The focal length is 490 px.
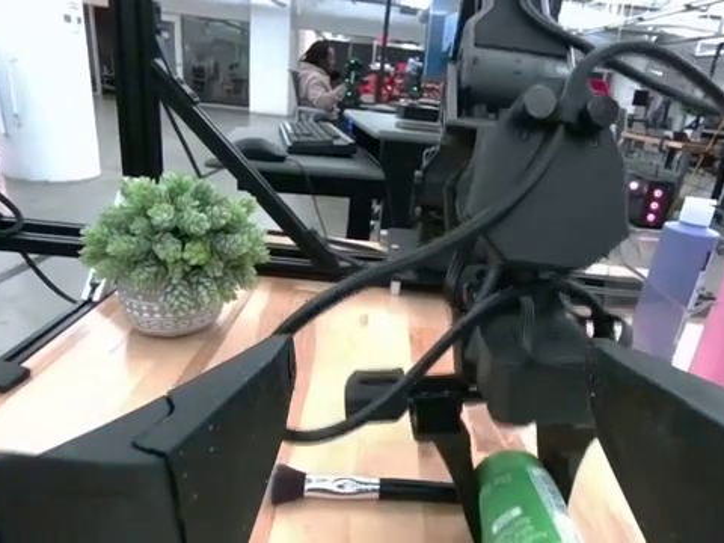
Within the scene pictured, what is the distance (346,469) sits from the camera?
0.33 meters

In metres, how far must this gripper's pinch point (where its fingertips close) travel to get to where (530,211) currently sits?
0.10

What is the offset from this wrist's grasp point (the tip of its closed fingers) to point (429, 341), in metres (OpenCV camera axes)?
(0.051, 0.052, 0.384)

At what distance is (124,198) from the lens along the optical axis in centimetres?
43.4

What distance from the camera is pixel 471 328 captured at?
0.788 ft

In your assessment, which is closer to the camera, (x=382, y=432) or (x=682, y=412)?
(x=682, y=412)

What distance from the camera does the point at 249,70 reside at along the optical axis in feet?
14.68

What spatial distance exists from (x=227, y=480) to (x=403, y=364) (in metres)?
0.38

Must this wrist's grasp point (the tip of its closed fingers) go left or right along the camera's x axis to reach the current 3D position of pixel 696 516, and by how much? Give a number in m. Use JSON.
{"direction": "right", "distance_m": 0.032}

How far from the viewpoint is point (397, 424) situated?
370mm

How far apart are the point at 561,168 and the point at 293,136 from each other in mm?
1027

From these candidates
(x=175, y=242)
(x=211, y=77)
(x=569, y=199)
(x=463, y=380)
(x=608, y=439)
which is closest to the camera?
(x=608, y=439)

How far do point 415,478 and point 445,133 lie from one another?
0.724ft

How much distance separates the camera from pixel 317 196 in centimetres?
98.6

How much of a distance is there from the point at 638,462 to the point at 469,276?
0.18 metres

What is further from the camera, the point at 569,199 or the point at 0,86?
the point at 0,86

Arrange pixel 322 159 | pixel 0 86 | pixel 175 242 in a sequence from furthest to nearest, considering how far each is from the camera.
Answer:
pixel 0 86, pixel 322 159, pixel 175 242

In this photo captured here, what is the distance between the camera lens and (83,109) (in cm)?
348.8

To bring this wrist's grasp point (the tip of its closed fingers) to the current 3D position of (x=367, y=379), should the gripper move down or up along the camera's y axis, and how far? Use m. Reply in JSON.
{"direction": "down", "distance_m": 0.040}

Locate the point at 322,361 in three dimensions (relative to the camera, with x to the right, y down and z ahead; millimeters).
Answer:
(-35, 81, 446)

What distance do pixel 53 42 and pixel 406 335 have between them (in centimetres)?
383.0

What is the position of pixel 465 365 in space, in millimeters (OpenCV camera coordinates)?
(54, 49, 254)

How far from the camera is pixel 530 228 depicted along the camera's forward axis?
18.6 cm

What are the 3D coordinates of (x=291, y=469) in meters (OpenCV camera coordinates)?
(-0.043, 0.124, 0.307)

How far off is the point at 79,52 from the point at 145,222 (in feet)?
12.18

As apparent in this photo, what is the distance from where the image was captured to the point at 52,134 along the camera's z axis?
3.47m

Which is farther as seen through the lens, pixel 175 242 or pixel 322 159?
pixel 322 159
